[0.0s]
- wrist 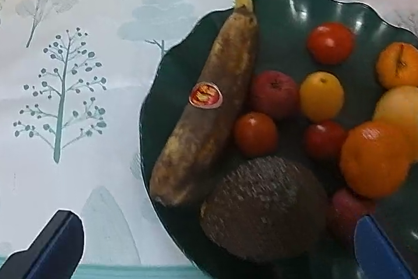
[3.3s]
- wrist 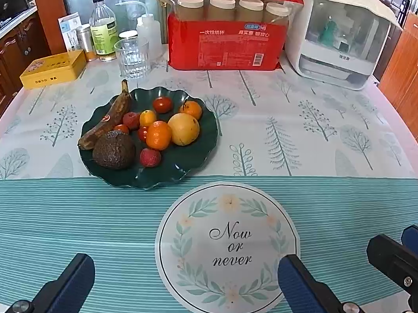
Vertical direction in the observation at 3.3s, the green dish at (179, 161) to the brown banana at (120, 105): up.
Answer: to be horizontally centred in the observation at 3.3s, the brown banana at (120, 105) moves right.
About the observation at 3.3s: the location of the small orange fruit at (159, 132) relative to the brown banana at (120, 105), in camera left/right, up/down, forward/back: 7.9 cm to the right, 6.7 cm down and 5.5 cm back
